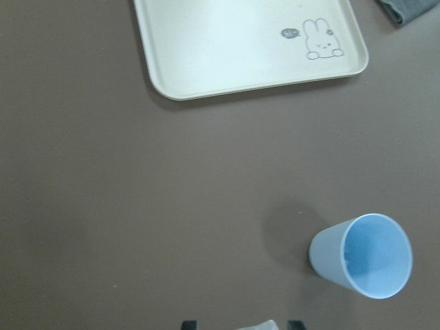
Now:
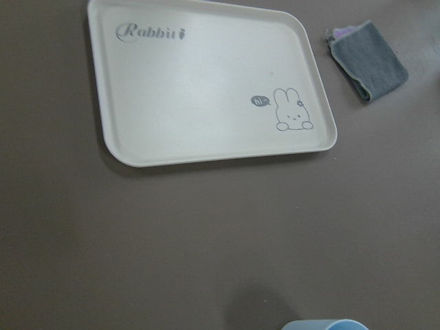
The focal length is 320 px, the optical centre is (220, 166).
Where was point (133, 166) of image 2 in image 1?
[176, 99]
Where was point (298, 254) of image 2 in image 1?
[334, 172]
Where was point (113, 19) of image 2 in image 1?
out of view
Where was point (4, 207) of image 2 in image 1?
[76, 139]
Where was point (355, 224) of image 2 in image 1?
[390, 144]
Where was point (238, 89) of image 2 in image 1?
[267, 23]
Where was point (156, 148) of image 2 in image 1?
[195, 82]
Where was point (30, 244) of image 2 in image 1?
[100, 167]
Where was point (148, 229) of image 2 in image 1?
[195, 153]
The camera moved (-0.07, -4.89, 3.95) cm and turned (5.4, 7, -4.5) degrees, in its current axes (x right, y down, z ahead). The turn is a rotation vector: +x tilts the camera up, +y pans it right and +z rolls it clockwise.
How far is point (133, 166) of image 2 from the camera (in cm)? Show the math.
In image 1: (176, 99)
Lens distortion: small
Without the rotation = (176, 99) rotated by (-5.4, -7, 4.5) degrees = (141, 124)
Parallax in y = 124 - 166 = -42 px
Pixels from centre = 124 - 166 = -42 px
Depth = (focal length * move down - pixels from centre * move ahead) / parallax = (320 * (-4.89) - (-42) * 3.95) / (-42) = (-1564.8 - (-165.9)) / (-42) = -1398.9 / (-42) = 33.3 cm
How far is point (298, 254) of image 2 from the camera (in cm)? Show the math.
In image 1: (334, 172)
Lens distortion: small
Without the rotation = (334, 172) rotated by (-5.4, -7, 4.5) degrees = (290, 209)
Parallax in y = 209 - 254 = -45 px
Pixels from centre = 209 - 166 = 43 px
Depth = (focal length * move down - pixels from centre * move ahead) / parallax = (320 * (-4.89) - 43 * 3.95) / (-45) = (-1564.8 - 169.85) / (-45) = -1734.65 / (-45) = 38.5 cm
